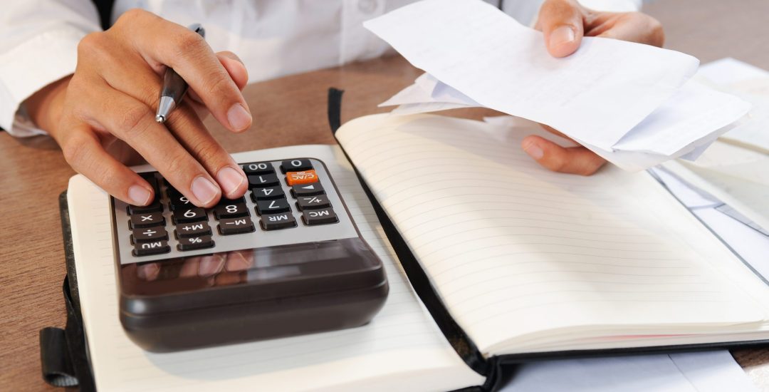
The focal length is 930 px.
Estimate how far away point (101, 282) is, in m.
0.42
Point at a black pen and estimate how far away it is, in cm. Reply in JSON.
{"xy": [173, 86], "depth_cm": 47.8}
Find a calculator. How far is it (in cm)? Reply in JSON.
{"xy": [244, 261], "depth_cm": 40.0}
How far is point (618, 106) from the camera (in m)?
0.47
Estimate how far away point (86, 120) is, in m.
0.49
